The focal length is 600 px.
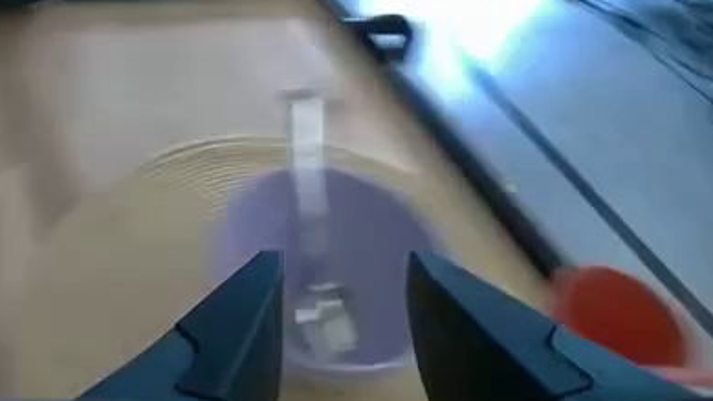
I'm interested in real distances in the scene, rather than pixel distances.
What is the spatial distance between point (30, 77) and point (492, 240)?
1.346 ft

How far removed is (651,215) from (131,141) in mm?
1884

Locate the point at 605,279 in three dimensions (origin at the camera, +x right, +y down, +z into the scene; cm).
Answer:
(14.0, 4.4, 35.7)

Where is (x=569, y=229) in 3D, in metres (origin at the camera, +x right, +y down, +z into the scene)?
(0.608, 0.082, 1.798)

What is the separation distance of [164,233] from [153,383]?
372 millimetres

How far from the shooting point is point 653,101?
2489 mm

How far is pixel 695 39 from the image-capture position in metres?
3.005

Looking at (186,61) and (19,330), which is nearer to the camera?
(19,330)

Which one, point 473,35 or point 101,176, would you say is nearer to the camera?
point 101,176

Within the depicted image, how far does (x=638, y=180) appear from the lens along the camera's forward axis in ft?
6.879

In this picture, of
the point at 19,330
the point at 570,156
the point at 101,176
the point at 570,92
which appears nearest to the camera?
the point at 19,330

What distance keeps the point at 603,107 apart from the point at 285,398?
2265 mm

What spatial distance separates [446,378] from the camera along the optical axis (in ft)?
0.292

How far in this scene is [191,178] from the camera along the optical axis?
0.454 metres

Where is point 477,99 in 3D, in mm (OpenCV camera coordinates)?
(419, -357, 2138)

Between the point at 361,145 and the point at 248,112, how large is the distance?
4.21 inches

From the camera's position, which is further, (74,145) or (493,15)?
(493,15)

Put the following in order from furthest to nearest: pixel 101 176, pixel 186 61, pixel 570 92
pixel 570 92 > pixel 186 61 > pixel 101 176

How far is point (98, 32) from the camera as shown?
539 mm

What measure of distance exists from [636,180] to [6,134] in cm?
205.2

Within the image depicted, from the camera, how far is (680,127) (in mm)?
2413

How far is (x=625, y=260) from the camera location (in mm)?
1785

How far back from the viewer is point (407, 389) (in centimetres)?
39.5
